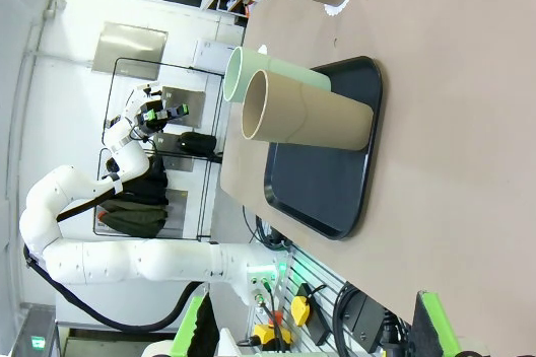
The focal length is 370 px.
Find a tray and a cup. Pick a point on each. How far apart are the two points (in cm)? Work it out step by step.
Tray: pixel (316, 184), depth ≈ 59.7 cm
Cup: pixel (286, 110), depth ≈ 40.2 cm
Offset in the image plane ≈ 8.4 cm
Depth offset = 59.7 - 40.2 = 19.5 cm
Total distance = sqrt(offset in the image plane^2 + depth offset^2) = sqrt(8.4^2 + 19.5^2) = 21.2 cm
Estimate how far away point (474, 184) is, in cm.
33.0
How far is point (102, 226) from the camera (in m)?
3.838
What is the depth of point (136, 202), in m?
3.714
